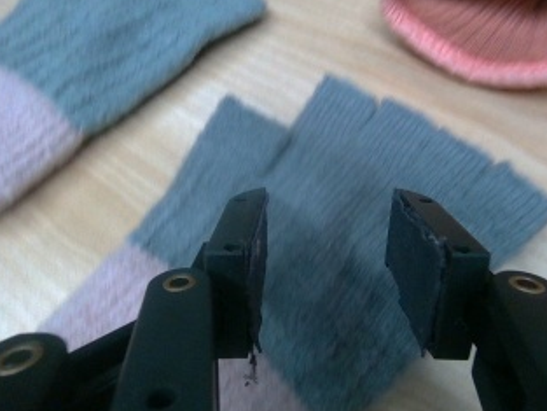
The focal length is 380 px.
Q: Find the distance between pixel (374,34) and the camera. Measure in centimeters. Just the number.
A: 17.0
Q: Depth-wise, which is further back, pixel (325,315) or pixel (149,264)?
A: pixel (149,264)
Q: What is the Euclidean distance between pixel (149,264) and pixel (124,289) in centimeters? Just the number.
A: 1.2
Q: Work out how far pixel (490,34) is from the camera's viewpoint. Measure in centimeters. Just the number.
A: 13.8
